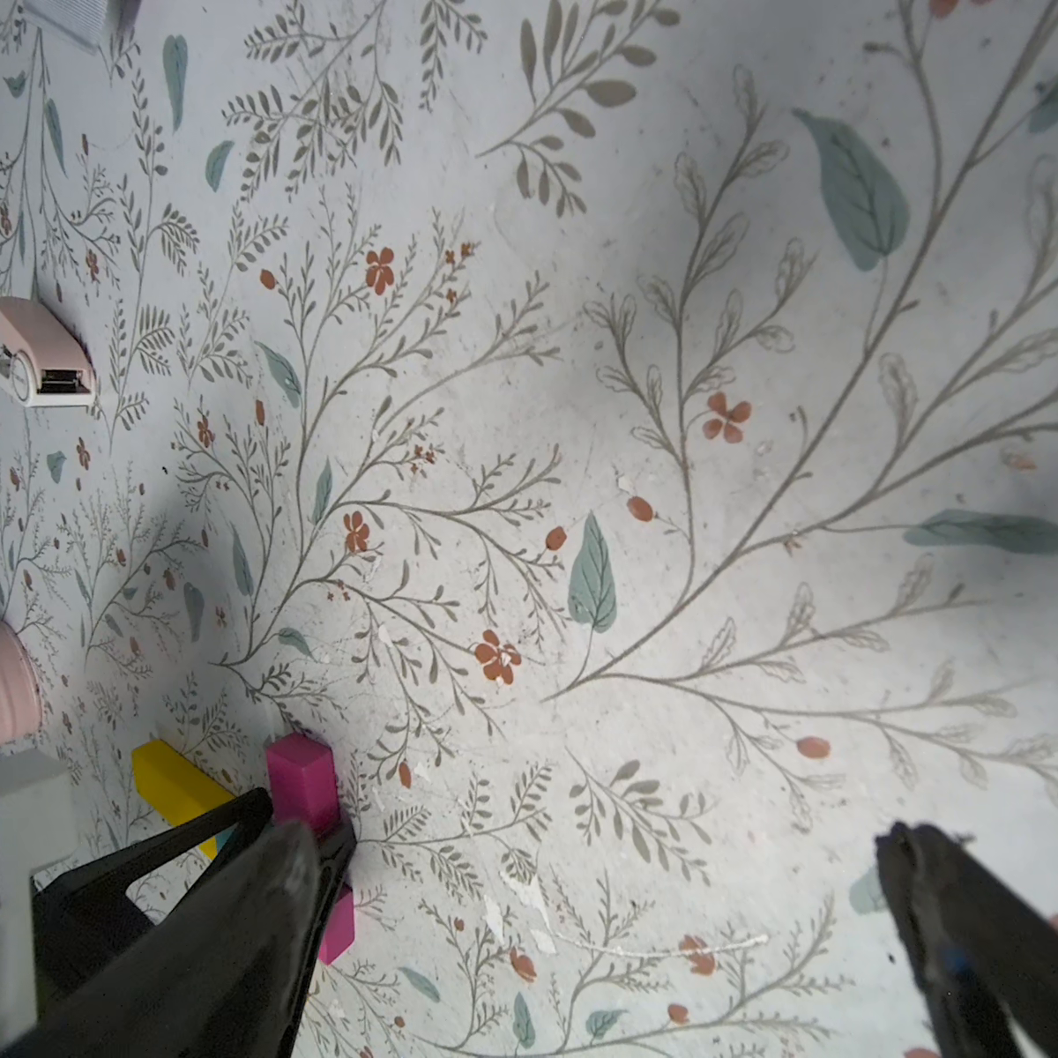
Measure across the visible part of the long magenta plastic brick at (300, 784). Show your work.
Physical size ≈ 3.1 cm
Edges: (269, 788), (335, 780)
Size in the image = sqrt((335 - 269)^2 + (788 - 780)^2) = 66 px
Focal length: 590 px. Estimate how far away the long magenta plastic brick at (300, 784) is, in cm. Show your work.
Distance from the camera = focal length * physical size / size in the image = 590 * 3.1 / 66 = 27.7 cm
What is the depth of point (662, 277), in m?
0.147
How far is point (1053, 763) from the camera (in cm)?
12.3
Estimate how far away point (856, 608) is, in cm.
13.8
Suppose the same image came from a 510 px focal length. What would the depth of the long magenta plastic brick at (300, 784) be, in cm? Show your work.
Distance from the camera = focal length * physical size / size in the image = 510 * 3.1 / 66 = 24.0 cm
